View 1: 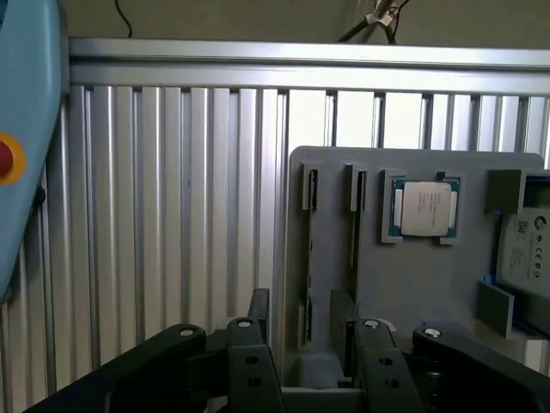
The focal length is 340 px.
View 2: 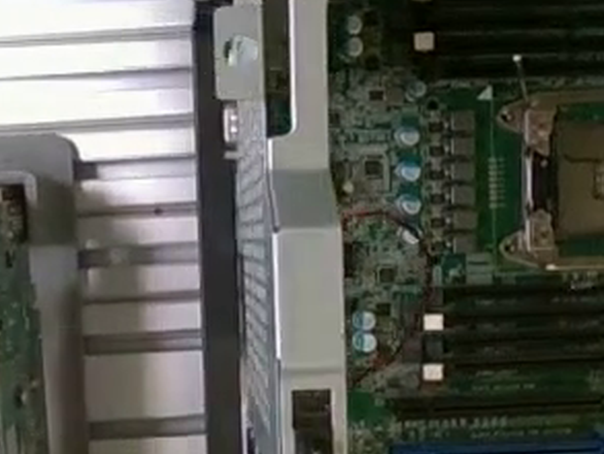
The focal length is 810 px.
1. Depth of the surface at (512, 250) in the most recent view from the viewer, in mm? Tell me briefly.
Close to 371 mm.
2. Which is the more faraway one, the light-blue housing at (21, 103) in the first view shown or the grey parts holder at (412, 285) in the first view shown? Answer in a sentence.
The grey parts holder, it's more distant.
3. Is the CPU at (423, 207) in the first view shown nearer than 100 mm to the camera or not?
no
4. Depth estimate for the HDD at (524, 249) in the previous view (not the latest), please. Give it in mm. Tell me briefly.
Looks like 246 mm.
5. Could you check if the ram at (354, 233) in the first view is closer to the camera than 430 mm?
yes
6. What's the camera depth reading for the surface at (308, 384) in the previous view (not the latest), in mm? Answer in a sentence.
That's 256 mm.
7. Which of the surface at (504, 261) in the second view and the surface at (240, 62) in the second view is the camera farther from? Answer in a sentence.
The surface at (504, 261) in the second view is more distant.
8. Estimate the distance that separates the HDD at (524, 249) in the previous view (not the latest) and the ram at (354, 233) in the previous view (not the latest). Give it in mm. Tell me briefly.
Somewhere around 123 mm.
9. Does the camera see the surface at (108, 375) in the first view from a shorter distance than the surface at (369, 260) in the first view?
yes
